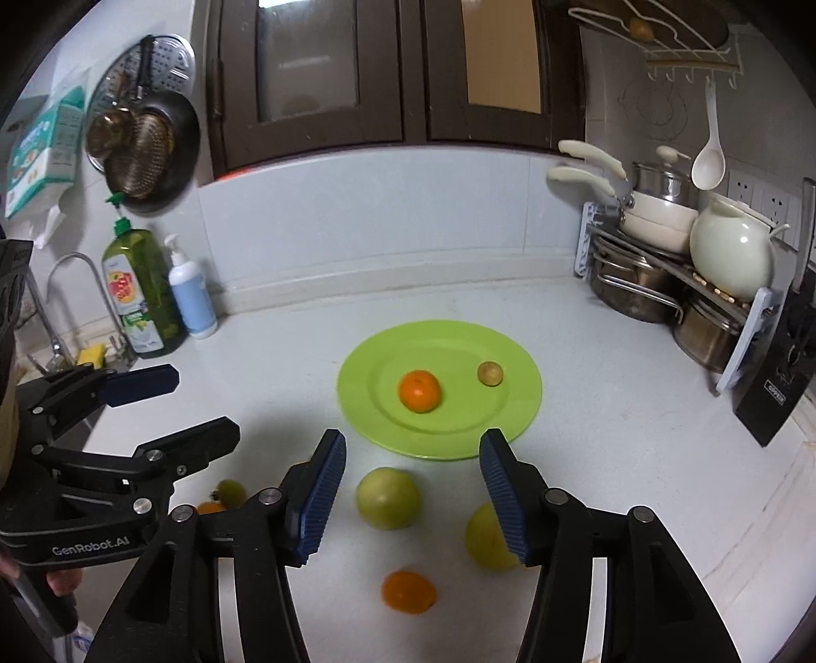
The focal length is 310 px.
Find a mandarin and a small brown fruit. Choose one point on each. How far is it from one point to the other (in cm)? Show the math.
Mandarin: at (419, 390), depth ≈ 29.8 cm
Small brown fruit: at (490, 374), depth ≈ 32.3 cm
Gap across the image ≈ 7.6 cm
Depth gap = 32.3 − 29.8 = 2.5 cm
Straight-line distance = √(gap across the image² + depth gap²) = √(7.6² + 2.5²) = 8.0 cm
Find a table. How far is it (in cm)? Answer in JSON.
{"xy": [638, 459], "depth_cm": 24.2}
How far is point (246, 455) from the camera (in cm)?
27.3
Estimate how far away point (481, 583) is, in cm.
17.5
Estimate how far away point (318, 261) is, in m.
0.520
